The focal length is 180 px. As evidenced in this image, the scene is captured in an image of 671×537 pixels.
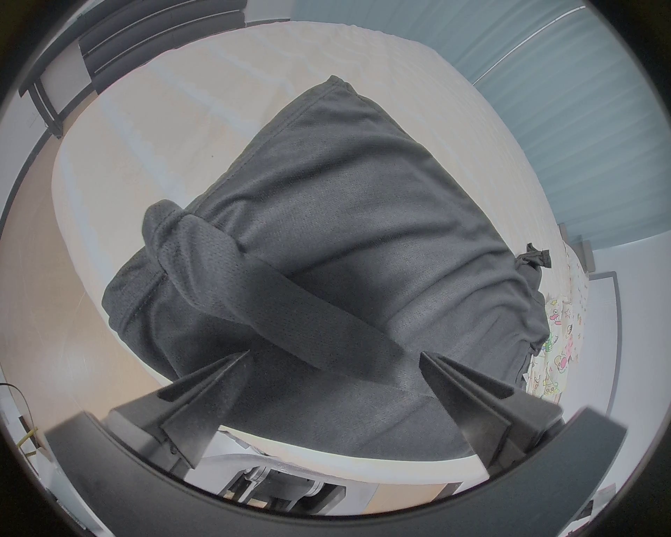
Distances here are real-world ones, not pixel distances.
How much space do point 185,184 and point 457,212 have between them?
26.0cm

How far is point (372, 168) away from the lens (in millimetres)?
142

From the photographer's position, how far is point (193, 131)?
0.346 feet

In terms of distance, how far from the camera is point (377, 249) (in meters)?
0.129

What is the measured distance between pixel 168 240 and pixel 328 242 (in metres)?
0.098

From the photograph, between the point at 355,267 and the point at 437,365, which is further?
the point at 355,267

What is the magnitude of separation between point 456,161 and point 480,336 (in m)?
0.244

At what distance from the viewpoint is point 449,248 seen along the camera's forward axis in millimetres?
157

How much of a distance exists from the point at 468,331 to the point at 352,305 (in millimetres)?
136

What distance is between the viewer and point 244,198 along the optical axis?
9.9 centimetres

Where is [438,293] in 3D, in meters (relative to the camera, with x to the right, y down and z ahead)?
(0.090, 0.022, 0.145)

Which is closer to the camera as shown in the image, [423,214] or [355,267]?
[355,267]

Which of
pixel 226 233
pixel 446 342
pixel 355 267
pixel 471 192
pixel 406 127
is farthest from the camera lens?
pixel 471 192

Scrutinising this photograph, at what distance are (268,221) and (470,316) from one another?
0.670 feet

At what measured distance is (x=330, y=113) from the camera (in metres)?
0.133

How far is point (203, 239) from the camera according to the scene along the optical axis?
0.089 m

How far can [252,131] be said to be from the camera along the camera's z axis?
123 millimetres

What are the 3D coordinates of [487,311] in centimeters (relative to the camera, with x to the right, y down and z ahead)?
(18.0, 5.1, 17.2)

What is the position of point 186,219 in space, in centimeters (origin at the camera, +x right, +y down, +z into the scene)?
(-8.8, -2.9, 8.8)

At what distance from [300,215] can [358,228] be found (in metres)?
0.042

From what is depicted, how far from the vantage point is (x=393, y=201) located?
144mm

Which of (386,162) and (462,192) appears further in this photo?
(462,192)

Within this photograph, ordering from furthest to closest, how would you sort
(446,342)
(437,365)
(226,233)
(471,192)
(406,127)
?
1. (471,192)
2. (406,127)
3. (446,342)
4. (226,233)
5. (437,365)
